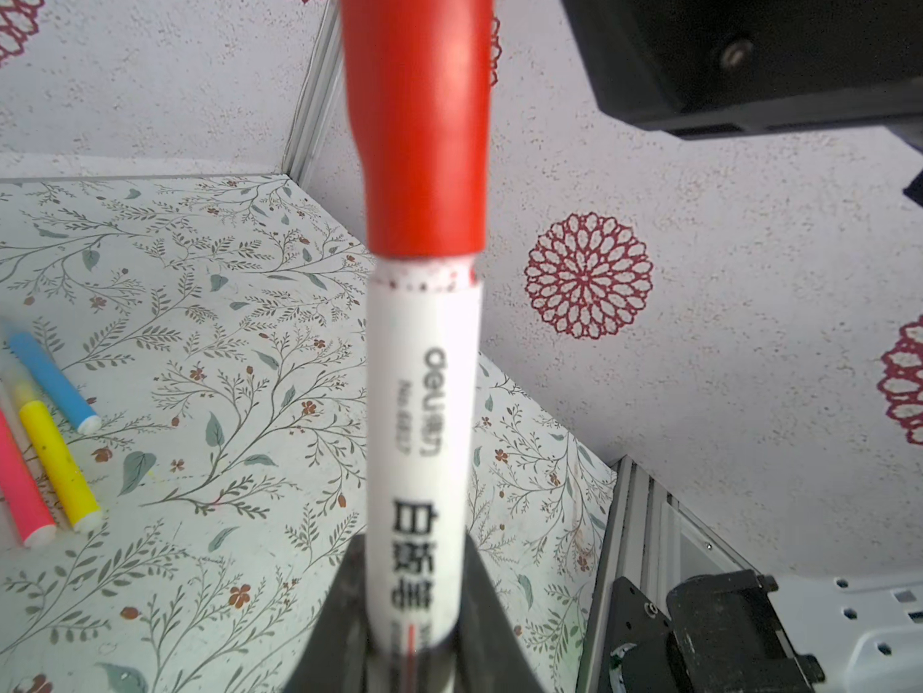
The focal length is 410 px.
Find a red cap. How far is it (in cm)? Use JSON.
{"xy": [418, 1], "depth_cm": 4.3}
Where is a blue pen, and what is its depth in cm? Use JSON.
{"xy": [77, 411], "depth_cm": 30.3}
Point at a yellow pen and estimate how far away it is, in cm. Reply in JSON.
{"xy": [69, 483], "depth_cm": 26.9}
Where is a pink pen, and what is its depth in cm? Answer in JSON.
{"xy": [16, 483], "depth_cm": 25.8}
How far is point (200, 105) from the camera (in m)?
0.599
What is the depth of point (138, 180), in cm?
54.2
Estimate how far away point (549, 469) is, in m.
0.522
